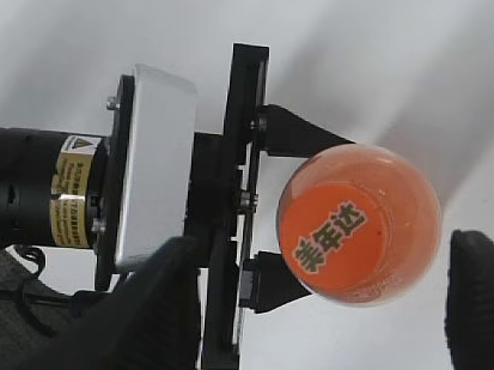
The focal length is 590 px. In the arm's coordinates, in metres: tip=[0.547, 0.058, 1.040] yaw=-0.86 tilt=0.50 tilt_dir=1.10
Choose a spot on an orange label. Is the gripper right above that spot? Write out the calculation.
Orange label: pixel (334, 225)
Going straight down, the gripper lands at: (352, 254)
Gap right in the image ≈ -0.006 m
Gap up in the image ≈ 0.007 m
Image right, in the arm's axes = (cos(yaw), sin(yaw)) = (cos(-0.86), sin(-0.86)) = (0.652, -0.758)
Image up, in the arm's axes = (-sin(yaw), cos(yaw)) = (0.758, 0.652)
Move = gap right * image right + gap up * image up = -0.006 * (0.652, -0.758) + 0.007 * (0.758, 0.652) = (0.001, 0.009) m
Target = tip + move = (0.547, 0.058) + (0.001, 0.009) = (0.548, 0.067) m
Distance to move = sqrt(0.001^2 + 0.009^2) = 0.009 m
Lined up (within 0.02 m)? 0.009 < 0.02, so yes
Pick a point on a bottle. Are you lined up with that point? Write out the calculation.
Bottle: pixel (358, 211)
Going straight down, the gripper lands at: (352, 254)
Gap right in the image ≈ 0.001 m
Gap up in the image ≈ 0.011 m
Image right, in the arm's axes = (cos(yaw), sin(yaw)) = (cos(-0.86), sin(-0.86)) = (0.652, -0.758)
Image up, in the arm's axes = (-sin(yaw), cos(yaw)) = (0.758, 0.652)
Move = gap right * image right + gap up * image up = 0.001 * (0.652, -0.758) + 0.011 * (0.758, 0.652) = (0.009, 0.006) m
Target = tip + move = (0.547, 0.058) + (0.009, 0.006) = (0.556, 0.064) m
Distance to move = sqrt(0.009^2 + 0.006^2) = 0.011 m
Lined up (within 0.02 m)? 0.011 < 0.02, so yes
